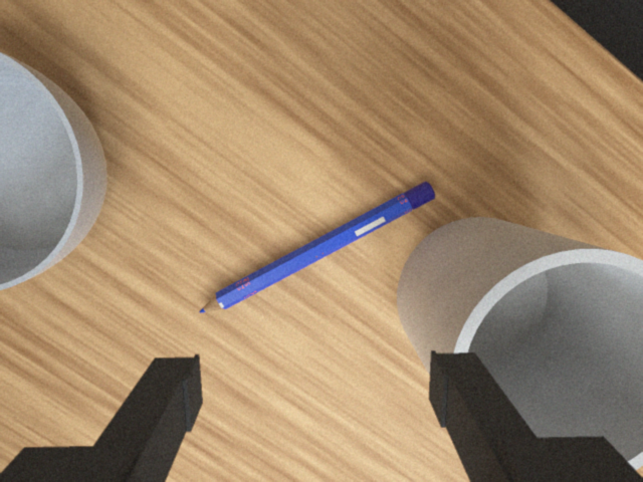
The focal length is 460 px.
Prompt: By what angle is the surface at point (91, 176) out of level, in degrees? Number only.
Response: 87

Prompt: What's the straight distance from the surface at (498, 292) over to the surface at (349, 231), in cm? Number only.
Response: 10

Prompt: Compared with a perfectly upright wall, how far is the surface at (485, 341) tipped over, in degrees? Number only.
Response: 90

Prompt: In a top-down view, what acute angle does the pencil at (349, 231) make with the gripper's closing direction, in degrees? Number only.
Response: 28

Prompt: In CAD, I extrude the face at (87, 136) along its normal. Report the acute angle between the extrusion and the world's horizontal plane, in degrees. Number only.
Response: 7

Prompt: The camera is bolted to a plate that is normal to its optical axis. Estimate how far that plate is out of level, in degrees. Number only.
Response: 9

